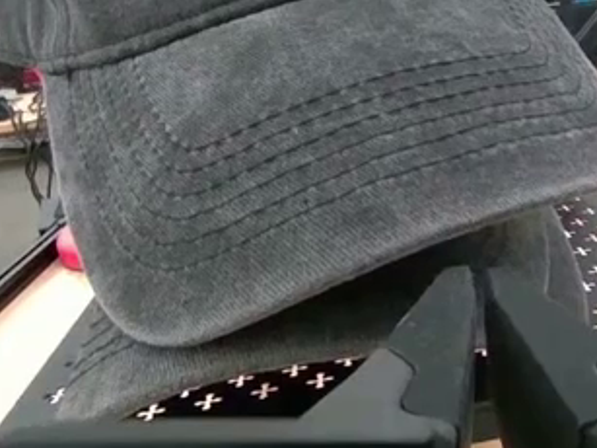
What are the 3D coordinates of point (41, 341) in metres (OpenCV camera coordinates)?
(-0.196, 0.091, 0.546)

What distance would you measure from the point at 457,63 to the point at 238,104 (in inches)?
2.03

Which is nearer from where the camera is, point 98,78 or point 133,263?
point 133,263

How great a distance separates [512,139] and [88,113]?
10.6cm

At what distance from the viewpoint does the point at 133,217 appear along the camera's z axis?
0.491 ft

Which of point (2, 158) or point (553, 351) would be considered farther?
point (2, 158)

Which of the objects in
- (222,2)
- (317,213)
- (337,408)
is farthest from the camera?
(222,2)

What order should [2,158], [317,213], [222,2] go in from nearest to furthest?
[317,213], [222,2], [2,158]

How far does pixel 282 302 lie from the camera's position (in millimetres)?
131

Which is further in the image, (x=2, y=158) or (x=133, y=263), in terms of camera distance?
(x=2, y=158)

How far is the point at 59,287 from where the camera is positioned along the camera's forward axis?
25.33 inches

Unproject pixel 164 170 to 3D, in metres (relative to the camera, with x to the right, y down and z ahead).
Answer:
(-0.029, -0.012, 0.149)

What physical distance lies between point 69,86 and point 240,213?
71 millimetres

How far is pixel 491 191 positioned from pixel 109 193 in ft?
0.287

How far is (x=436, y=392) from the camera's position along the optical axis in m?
0.064

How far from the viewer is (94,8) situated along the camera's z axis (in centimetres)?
17.0

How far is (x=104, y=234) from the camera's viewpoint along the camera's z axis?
15.3 centimetres

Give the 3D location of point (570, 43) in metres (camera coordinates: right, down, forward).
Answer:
(0.072, -0.048, 0.155)

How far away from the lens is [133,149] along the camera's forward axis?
15.7 cm

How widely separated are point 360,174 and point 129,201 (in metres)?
0.054

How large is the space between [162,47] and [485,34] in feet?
0.263

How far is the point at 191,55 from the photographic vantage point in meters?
0.159

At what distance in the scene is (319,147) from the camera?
13.7cm
